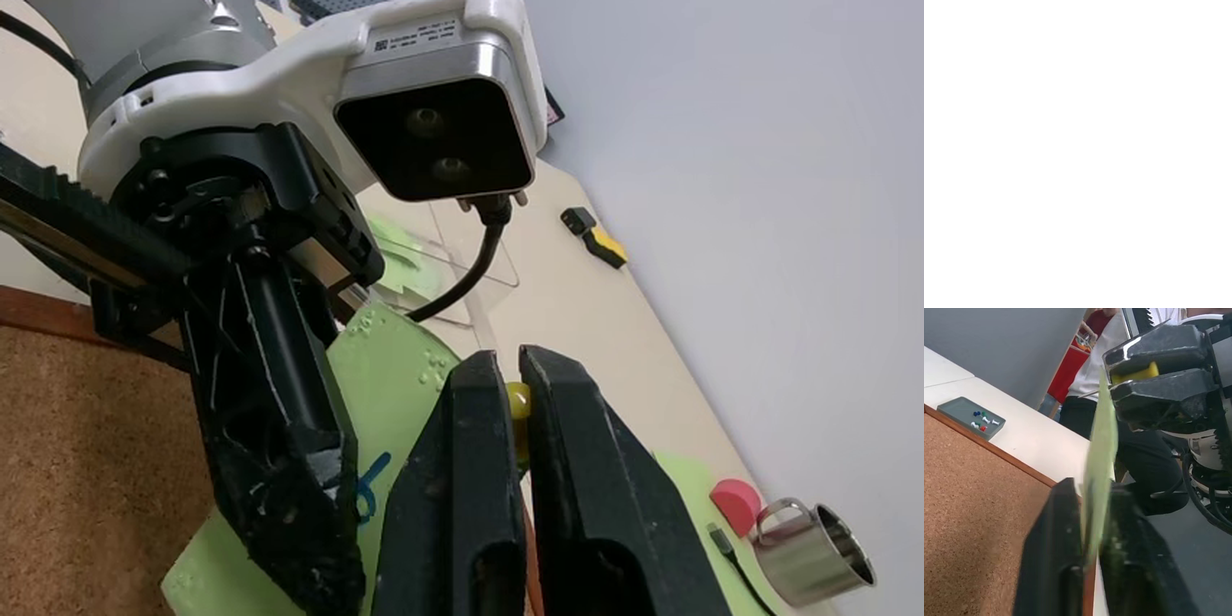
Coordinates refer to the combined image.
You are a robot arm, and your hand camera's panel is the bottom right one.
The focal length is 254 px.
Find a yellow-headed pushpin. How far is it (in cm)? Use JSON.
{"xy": [1134, 374], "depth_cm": 9.6}
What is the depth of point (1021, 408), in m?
0.595
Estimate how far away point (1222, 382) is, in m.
0.122
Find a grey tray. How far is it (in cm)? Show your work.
Location: (960, 409)
Edge pixels: (947, 401), (998, 431)
Apparent span = sqrt((998 - 947)^2 + (431 - 401)^2) = 59 px
Actual span: about 9.6 cm
Depth = focal length * actual span / apparent span = 254 * 9.6 / 59 = 41.3 cm
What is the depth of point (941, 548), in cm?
19.1
